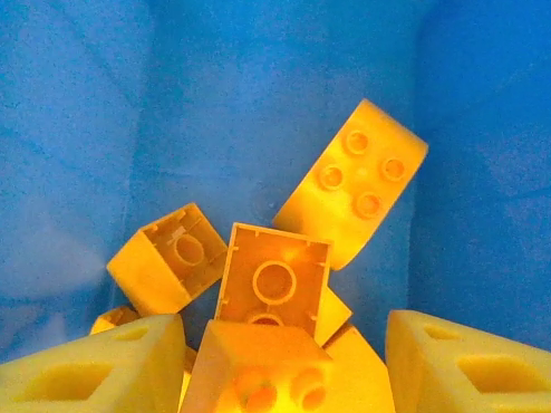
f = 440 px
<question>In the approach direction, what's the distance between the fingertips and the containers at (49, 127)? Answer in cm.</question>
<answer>4.1 cm</answer>
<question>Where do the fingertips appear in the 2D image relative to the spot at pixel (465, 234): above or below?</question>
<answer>below</answer>
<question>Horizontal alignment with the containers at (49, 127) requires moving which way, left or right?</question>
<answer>left</answer>
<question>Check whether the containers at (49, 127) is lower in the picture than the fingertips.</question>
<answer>no</answer>
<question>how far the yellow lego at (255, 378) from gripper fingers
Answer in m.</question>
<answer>0.017 m</answer>
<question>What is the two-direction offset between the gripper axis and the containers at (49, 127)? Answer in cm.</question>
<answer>left 6.3 cm, then up 3.2 cm</answer>
